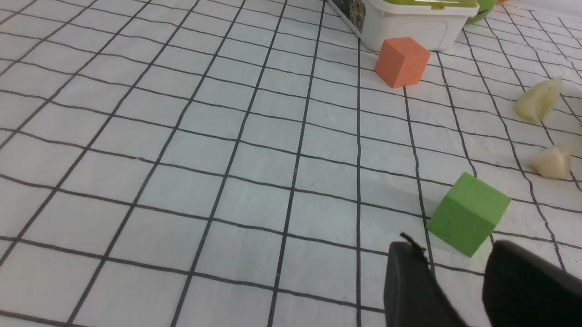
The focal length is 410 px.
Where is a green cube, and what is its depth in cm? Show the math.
Location: (469, 217)
Edges: (448, 244), (487, 184)
Size in the image = sqrt((487 - 448)^2 + (244 - 184)^2) = 72 px
Physical size ≈ 4.7 cm
Distance = focal length * physical size / size in the image = 410 * 4.7 / 72 = 26.8 cm
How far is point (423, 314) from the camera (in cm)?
7.7
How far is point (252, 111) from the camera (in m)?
0.36
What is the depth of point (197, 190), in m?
0.28
